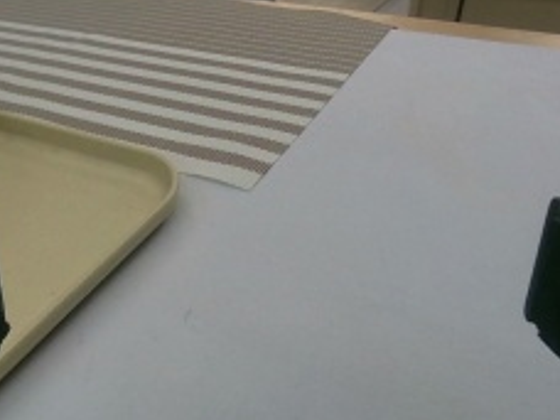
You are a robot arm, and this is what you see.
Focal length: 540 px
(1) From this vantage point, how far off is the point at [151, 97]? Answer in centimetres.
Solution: approx. 34.1 centimeters
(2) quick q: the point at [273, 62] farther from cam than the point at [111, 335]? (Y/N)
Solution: Y
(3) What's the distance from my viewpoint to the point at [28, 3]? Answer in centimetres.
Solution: approx. 51.0 centimeters
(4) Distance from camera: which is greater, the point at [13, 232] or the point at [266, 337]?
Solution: the point at [13, 232]
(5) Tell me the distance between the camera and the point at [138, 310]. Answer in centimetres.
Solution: approx. 19.5 centimeters
